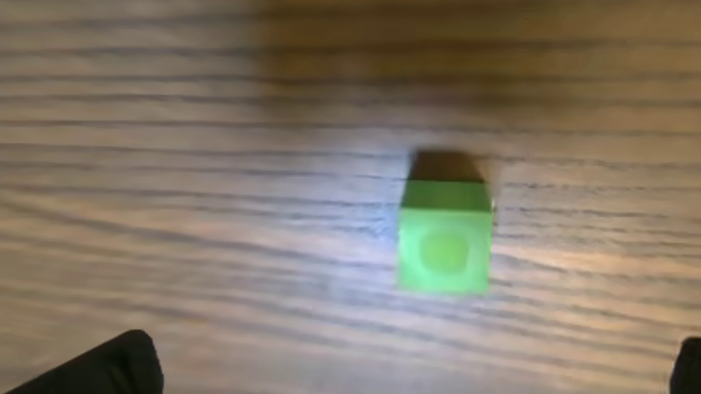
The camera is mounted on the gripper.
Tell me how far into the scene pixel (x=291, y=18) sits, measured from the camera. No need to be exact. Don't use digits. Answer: Sixteen centimetres
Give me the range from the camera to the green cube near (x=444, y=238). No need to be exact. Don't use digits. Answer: Fifteen centimetres
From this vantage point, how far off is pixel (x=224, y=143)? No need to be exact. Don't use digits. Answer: Eighteen centimetres
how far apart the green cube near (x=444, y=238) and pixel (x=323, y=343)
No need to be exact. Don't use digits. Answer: Seven centimetres
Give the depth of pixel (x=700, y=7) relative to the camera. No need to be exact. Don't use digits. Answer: Fourteen centimetres
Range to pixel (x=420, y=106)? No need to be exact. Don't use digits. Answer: Sixteen centimetres
